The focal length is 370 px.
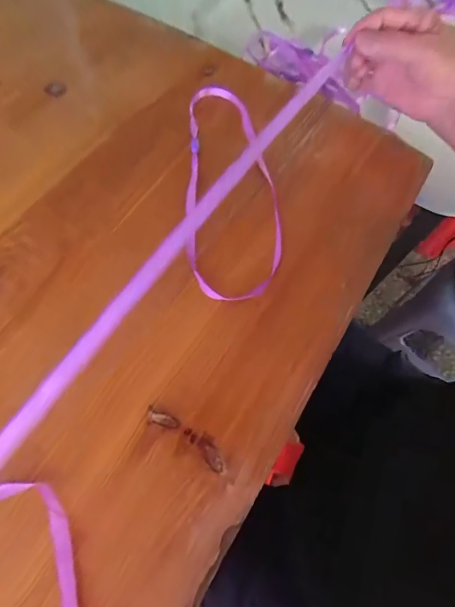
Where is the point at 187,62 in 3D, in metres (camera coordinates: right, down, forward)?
(-0.050, -0.299, 0.463)

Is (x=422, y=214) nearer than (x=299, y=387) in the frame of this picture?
No

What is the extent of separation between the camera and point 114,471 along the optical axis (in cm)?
26.5

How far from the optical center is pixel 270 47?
52.1cm

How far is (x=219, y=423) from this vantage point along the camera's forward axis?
0.943ft

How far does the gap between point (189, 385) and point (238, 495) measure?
8.8 centimetres

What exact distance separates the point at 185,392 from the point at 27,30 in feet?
1.581

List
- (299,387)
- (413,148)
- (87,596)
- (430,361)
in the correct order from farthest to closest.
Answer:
1. (430,361)
2. (413,148)
3. (299,387)
4. (87,596)

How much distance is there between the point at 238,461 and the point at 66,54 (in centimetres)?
52.2

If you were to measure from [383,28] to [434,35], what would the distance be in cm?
4.7

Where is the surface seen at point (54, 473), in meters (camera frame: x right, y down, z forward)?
(-0.118, 0.116, 0.255)

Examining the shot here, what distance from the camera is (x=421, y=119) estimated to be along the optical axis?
37.5cm

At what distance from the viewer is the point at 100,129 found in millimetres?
515

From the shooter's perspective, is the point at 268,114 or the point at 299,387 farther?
the point at 268,114

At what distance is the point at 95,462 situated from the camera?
26.4 cm

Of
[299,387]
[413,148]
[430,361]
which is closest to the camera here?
[299,387]

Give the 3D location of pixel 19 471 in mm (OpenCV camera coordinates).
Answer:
(-138, 112, 248)

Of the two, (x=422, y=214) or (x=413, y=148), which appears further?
(x=422, y=214)

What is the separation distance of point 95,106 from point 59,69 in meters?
0.056

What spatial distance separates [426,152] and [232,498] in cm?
39.9

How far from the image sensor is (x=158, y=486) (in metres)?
0.267

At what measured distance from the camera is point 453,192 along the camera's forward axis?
42.6 centimetres

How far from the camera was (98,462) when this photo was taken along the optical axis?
0.265m
